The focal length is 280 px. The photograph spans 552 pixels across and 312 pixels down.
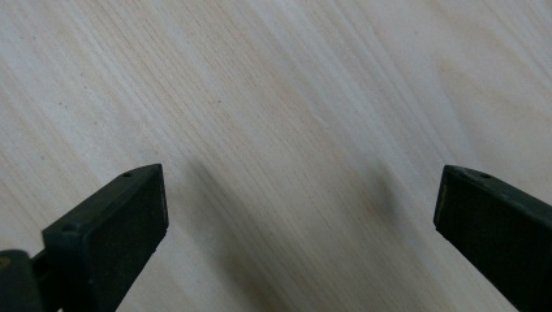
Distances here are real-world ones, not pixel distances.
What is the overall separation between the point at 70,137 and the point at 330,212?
10.3 centimetres

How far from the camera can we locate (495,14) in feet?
0.366

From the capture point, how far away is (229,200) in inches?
4.28

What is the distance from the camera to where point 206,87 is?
0.354 feet

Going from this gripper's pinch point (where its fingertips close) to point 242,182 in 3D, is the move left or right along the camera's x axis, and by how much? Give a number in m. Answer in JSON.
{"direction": "left", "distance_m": 0.021}

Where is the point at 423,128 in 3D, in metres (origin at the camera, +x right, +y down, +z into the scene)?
(0.059, -0.011, 0.111)

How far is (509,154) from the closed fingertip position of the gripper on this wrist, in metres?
0.086

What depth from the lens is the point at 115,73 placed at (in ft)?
0.349

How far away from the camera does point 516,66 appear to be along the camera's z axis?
0.112 meters

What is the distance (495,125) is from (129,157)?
0.144 meters

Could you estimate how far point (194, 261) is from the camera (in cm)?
10.9

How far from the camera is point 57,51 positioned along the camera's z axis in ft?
0.346

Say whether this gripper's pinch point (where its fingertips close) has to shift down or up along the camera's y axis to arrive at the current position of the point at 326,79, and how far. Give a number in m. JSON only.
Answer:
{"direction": "up", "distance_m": 0.036}

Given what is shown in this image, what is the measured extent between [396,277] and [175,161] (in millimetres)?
98

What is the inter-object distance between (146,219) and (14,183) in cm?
7.1

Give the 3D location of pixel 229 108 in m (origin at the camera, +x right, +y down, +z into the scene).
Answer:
(-0.017, -0.018, 0.108)

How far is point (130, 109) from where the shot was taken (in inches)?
4.21

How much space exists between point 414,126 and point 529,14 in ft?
0.210

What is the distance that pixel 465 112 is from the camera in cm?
11.2

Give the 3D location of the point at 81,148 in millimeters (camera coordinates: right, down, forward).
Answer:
(-73, -3, 106)

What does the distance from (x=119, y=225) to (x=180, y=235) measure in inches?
1.87

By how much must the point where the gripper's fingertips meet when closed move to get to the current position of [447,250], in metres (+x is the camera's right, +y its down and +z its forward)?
(0.060, 0.031, 0.000)
